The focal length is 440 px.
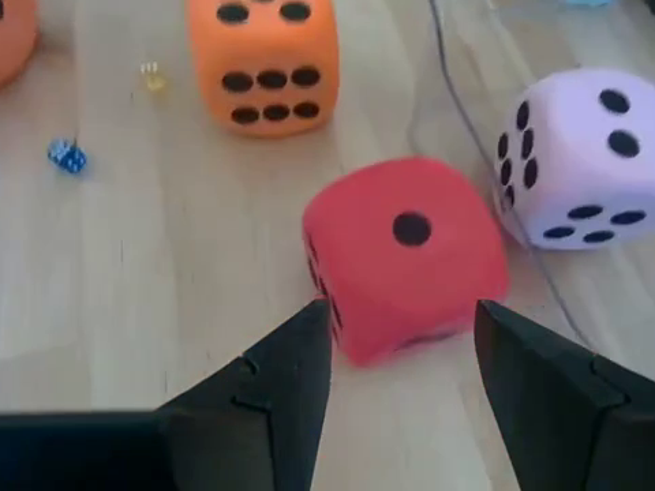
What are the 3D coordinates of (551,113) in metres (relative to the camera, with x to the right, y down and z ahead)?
(0.117, -0.068, 0.219)

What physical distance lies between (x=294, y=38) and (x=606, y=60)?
272 millimetres

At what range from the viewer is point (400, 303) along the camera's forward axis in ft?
0.581

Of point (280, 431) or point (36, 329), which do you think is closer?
point (280, 431)

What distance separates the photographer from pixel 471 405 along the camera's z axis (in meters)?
0.235

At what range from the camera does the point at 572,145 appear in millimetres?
210

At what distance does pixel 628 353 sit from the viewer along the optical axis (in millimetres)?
247

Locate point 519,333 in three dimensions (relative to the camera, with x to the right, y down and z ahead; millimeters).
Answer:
(37, 17, 82)

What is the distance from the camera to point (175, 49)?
0.329 m

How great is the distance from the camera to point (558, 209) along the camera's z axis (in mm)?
221

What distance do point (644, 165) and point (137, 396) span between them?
0.922 feet

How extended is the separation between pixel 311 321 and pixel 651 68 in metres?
0.402

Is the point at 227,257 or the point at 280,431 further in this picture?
the point at 227,257

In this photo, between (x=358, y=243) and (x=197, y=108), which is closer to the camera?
(x=358, y=243)

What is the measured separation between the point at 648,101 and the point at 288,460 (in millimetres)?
254

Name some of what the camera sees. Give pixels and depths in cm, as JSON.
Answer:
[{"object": "pink die", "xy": [595, 157], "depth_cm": 20.8}]

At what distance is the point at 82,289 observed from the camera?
0.258 meters

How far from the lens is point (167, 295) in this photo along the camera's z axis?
25.7 centimetres
